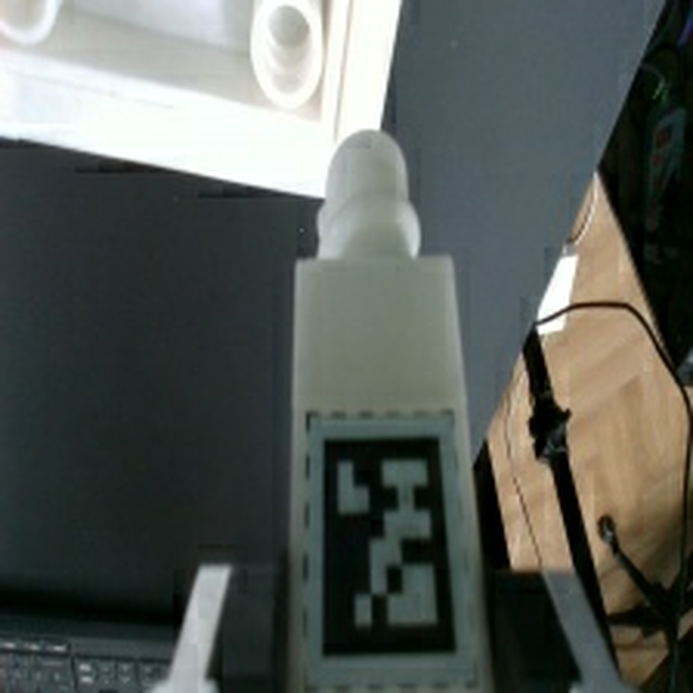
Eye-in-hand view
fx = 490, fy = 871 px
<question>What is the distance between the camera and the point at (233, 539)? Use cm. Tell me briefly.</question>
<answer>Around 45.8 cm.</answer>
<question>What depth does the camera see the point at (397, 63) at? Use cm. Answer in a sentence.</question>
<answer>The camera is 26.6 cm from the point at (397, 63).</answer>
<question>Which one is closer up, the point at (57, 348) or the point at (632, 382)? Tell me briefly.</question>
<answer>The point at (57, 348), I think.</answer>
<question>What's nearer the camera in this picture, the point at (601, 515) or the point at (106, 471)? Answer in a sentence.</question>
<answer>The point at (106, 471) sits closer.</answer>
